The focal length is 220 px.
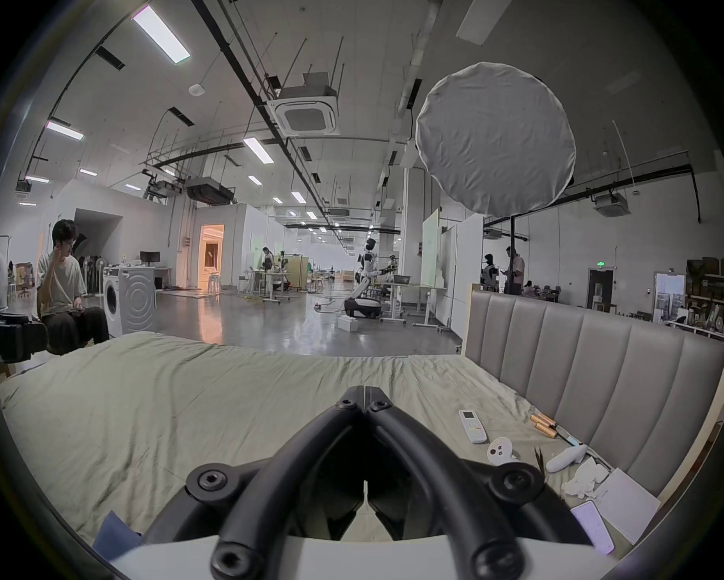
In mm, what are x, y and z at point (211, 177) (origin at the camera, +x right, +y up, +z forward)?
(-4902, 3684, 5539)

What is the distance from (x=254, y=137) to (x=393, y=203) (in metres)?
4.842

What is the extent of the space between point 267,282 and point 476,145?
6005mm

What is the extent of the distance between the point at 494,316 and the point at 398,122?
4.836m

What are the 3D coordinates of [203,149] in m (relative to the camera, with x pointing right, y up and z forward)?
(-4.651, 4.137, 4.525)

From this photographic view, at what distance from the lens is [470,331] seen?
39.72 inches

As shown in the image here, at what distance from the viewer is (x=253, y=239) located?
6.798 m

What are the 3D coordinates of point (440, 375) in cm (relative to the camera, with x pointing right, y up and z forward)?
(32.3, -35.1, 82.6)

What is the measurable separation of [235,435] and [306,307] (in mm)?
4604

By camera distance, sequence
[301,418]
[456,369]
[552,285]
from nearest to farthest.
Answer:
[301,418] → [456,369] → [552,285]

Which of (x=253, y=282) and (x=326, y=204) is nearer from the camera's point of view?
(x=253, y=282)

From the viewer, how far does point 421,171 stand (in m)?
5.844

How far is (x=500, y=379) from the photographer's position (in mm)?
729

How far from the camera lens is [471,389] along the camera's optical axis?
70.2 centimetres

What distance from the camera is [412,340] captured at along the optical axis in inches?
116.78

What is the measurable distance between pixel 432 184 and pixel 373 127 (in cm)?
236.3

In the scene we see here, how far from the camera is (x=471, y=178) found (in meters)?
0.992

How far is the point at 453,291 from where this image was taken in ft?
11.156

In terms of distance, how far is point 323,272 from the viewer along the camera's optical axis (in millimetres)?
7003

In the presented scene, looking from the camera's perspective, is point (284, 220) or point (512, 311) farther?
point (284, 220)

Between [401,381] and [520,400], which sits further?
[401,381]

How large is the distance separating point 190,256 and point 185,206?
68.36 inches

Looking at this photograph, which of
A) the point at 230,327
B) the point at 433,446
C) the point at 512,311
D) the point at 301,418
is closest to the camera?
the point at 433,446
